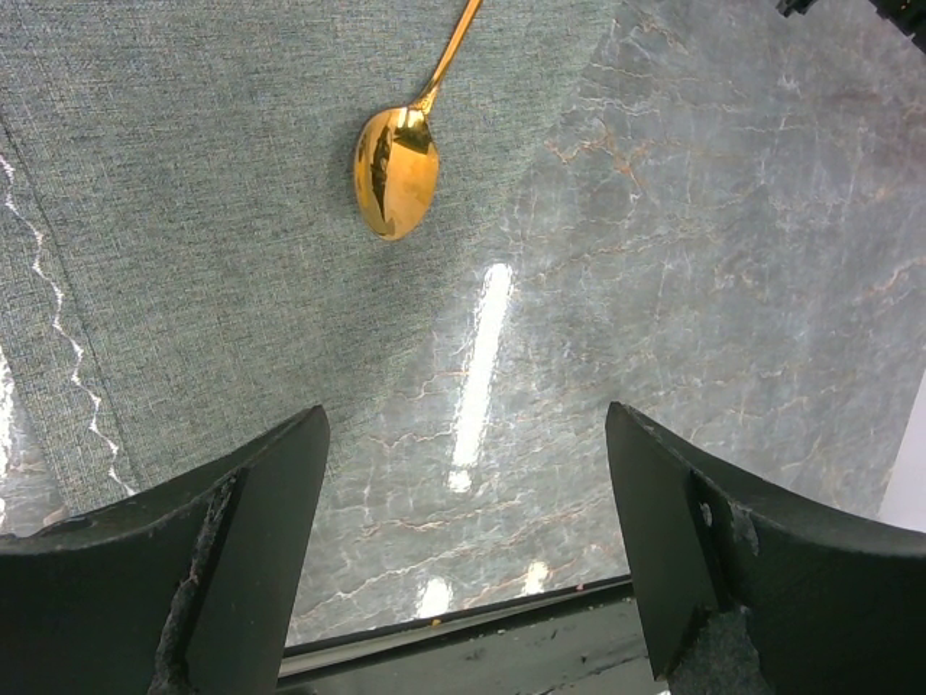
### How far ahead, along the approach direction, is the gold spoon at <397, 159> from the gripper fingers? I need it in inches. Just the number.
5.4

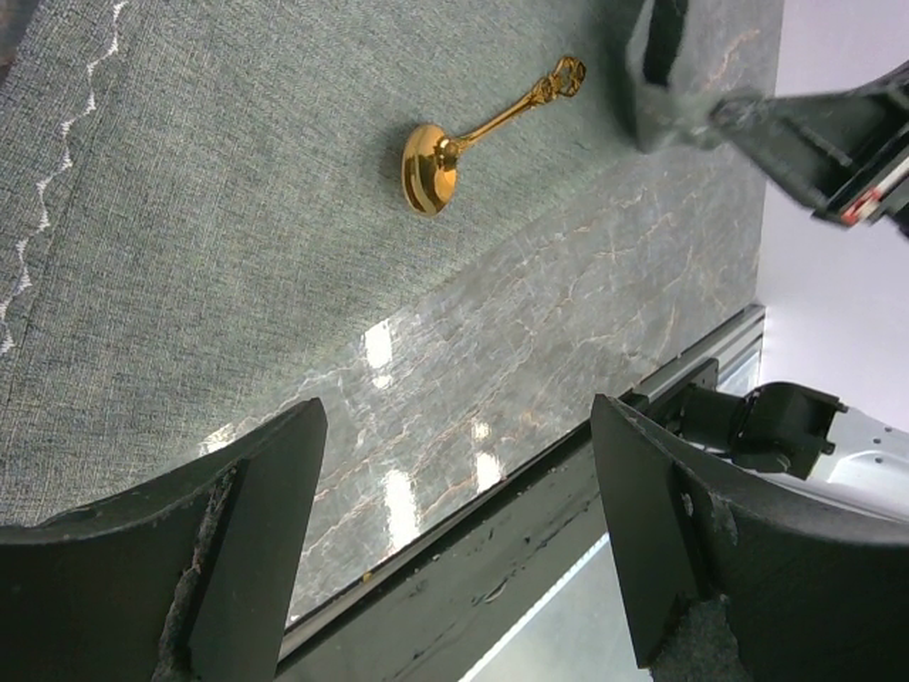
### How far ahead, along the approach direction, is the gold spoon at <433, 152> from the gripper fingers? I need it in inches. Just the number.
6.6

